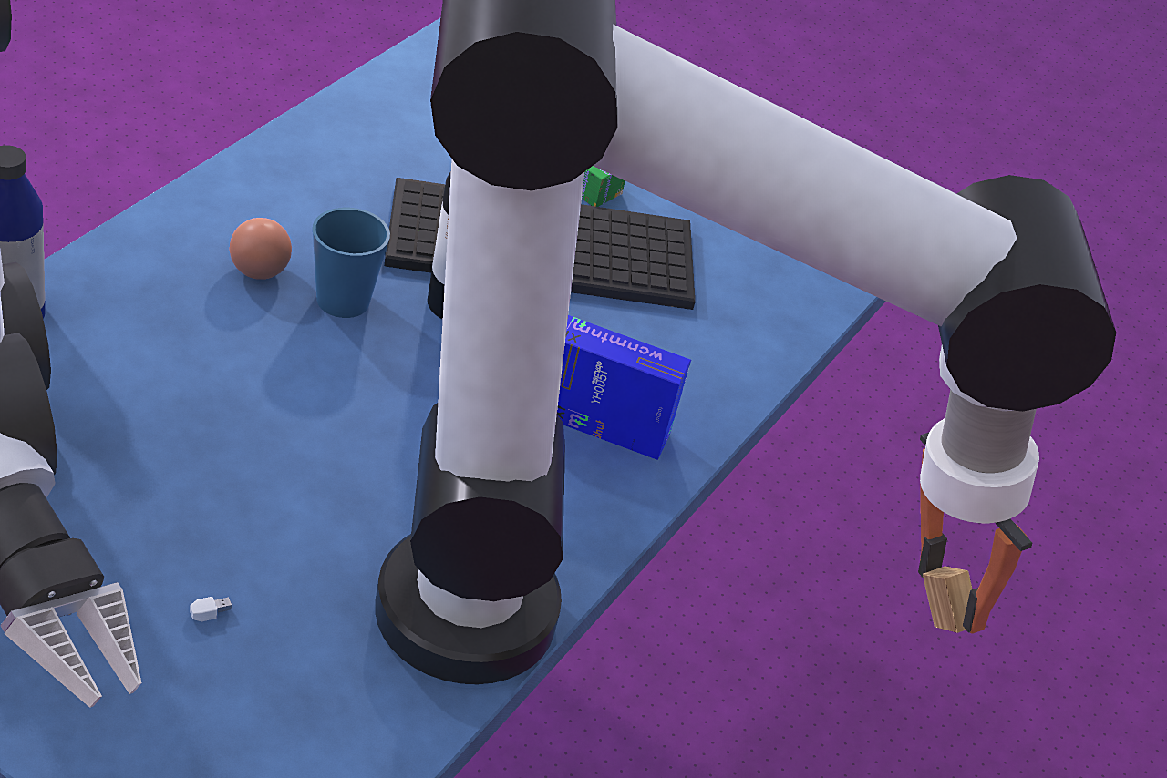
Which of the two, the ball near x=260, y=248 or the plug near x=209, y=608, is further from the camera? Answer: The more distant is the ball.
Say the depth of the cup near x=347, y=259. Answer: Looks like 1.64 m.
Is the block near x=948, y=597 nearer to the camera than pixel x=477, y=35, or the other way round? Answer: That's pixel x=477, y=35.
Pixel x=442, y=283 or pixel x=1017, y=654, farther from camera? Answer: Farther: pixel x=1017, y=654
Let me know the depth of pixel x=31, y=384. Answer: About 1.24 m.
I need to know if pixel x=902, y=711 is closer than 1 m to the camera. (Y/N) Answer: N
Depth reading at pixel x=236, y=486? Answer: I'd say 1.52 m.
